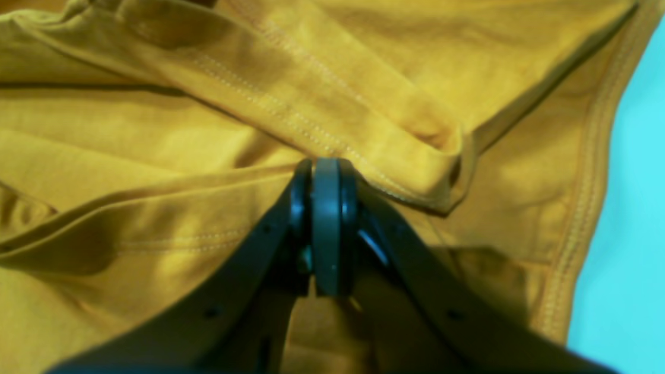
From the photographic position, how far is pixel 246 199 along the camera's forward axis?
134 millimetres

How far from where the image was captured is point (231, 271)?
69 mm

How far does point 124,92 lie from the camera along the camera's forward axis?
0.510 ft

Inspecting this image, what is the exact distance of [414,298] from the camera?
62mm

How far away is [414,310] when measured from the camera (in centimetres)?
6.5

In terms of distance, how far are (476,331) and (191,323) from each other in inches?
1.88

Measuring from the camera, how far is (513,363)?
1.86 inches

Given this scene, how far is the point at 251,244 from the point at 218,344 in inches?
1.17

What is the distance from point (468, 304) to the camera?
0.060 metres

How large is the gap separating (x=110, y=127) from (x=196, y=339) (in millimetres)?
138

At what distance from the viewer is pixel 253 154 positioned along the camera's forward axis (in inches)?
5.66

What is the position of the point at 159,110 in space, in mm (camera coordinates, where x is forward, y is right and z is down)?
(152, -81, -36)

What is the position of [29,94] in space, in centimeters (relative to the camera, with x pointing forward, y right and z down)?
(15.7, -14.8, -4.5)

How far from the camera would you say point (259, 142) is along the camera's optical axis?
0.144m

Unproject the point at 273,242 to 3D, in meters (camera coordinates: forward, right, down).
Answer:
(0.078, -0.014, 0.013)
